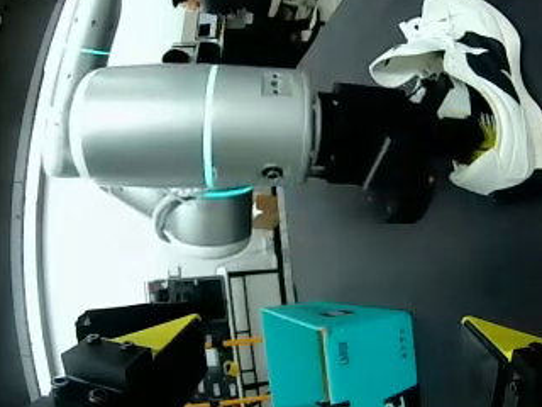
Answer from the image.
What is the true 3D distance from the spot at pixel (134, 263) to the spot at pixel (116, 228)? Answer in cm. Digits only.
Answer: 37.0
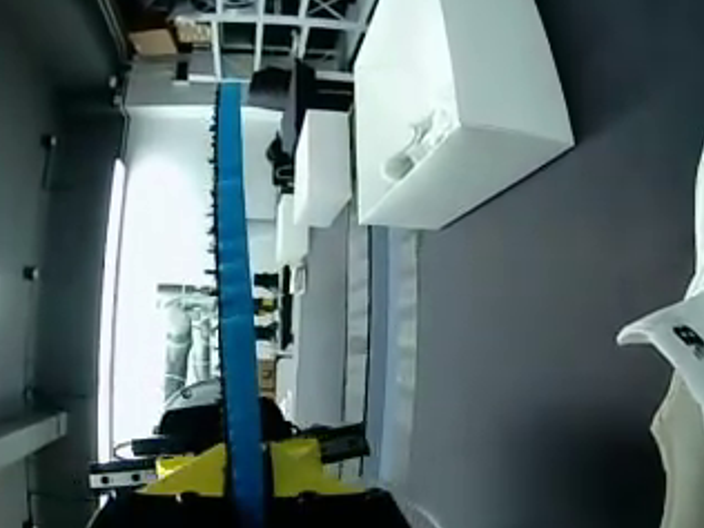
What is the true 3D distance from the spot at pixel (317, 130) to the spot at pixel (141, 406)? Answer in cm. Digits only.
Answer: 388.2
